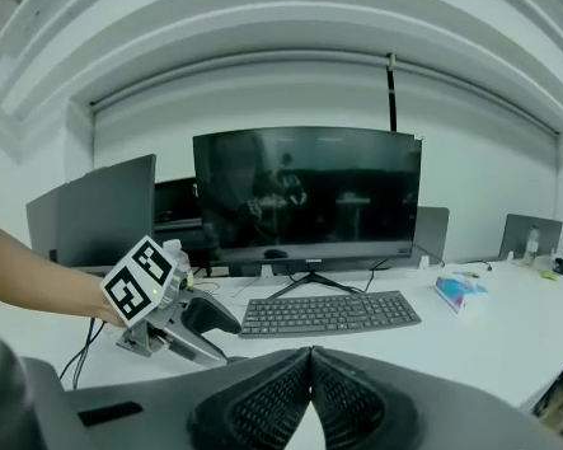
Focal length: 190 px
the spot at (x=394, y=334) z-depth (centimeters) = 32.3
monitor position in the image = (x=305, y=197)
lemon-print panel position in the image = not in view
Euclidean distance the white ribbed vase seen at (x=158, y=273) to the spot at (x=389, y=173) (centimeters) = white ribbed vase not visible
spatial distance the spot at (x=210, y=126) to the spot at (x=233, y=242) (centimeters) = 68.0
